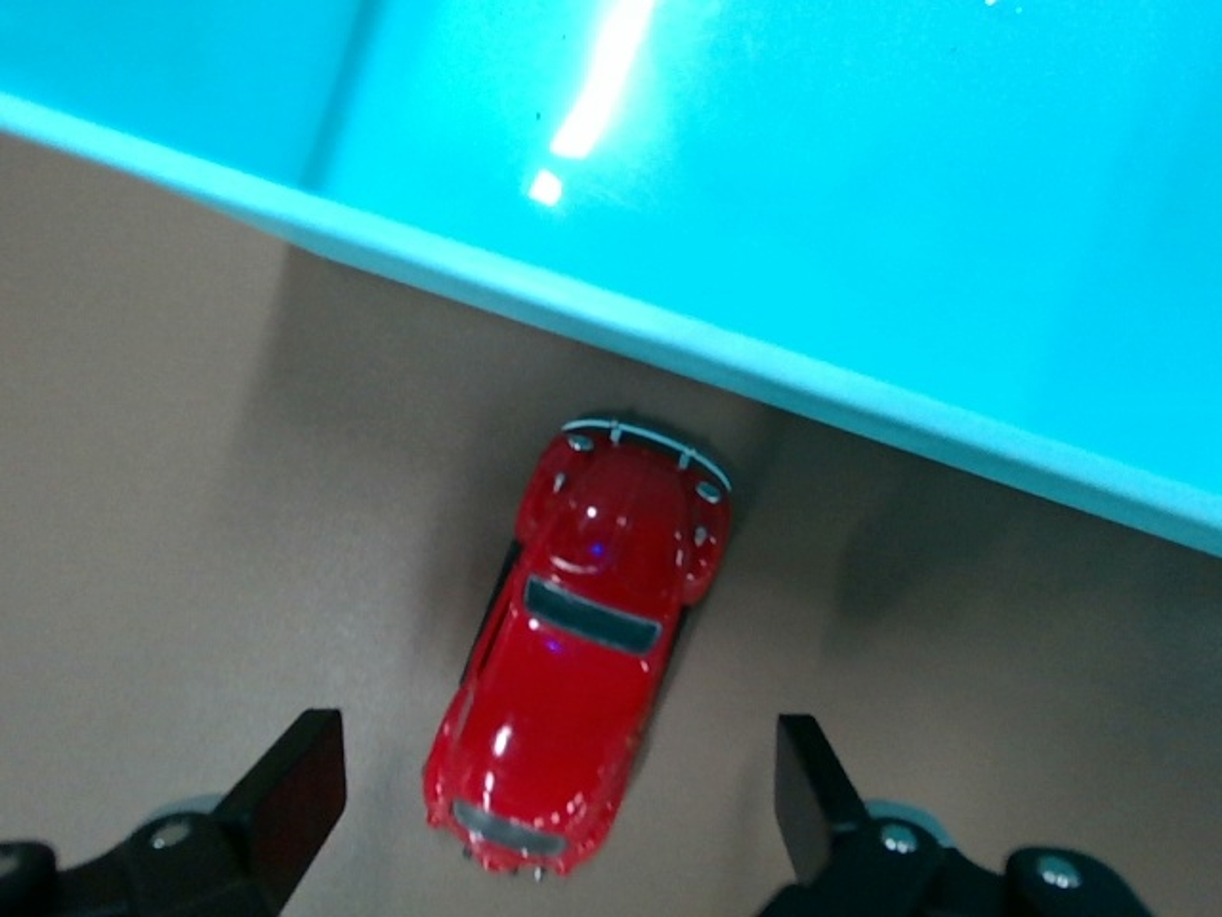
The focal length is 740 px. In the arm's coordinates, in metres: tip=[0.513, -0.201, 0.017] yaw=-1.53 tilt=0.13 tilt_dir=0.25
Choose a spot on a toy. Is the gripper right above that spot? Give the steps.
Toy: at (583, 698)
Spot straight below the gripper: (566, 730)
Gap right in the image ~ 0.004 m
Gap up in the image ~ 0.009 m
Image right, in the arm's axes = (cos(yaw), sin(yaw)) = (cos(-1.53), sin(-1.53)) = (0.041, -0.999)
Image up, in the arm's axes = (-sin(yaw), cos(yaw)) = (0.999, 0.041)
Move = gap right * image right + gap up * image up = 0.004 * (0.041, -0.999) + 0.009 * (0.999, 0.041) = (0.009, -0.004) m
Target = tip + move = (0.513, -0.201) + (0.009, -0.004) = (0.522, -0.205) m
Length of the move = sqrt(0.009**2 + (-0.004)**2) = 0.010 m
Lined up (within 0.02 m)? 0.010 < 0.02, so yes
